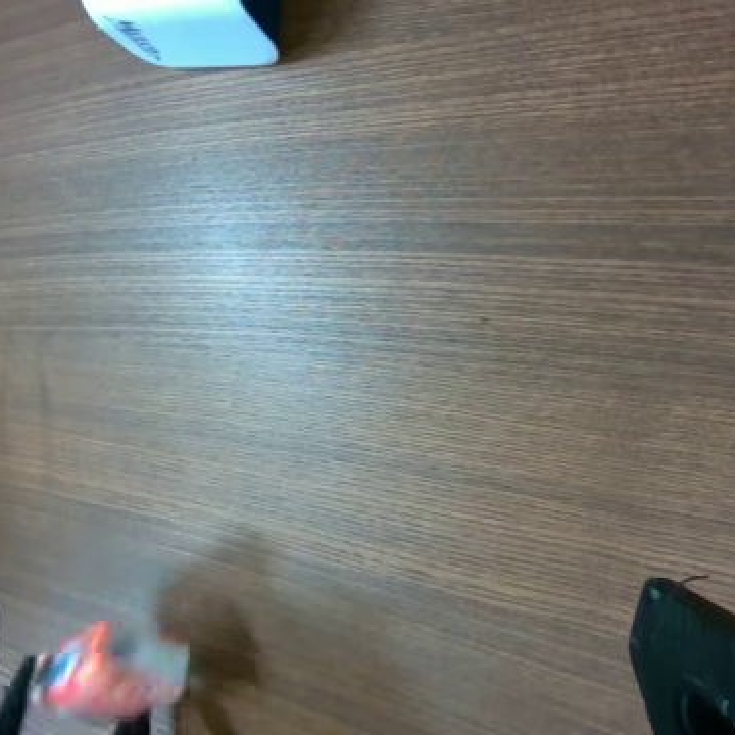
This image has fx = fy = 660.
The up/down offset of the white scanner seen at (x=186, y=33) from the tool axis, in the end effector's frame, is 8 centimeters up.
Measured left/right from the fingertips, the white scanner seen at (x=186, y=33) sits 6 centimeters to the left.
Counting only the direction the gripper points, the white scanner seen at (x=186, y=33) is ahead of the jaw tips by 28 centimeters.
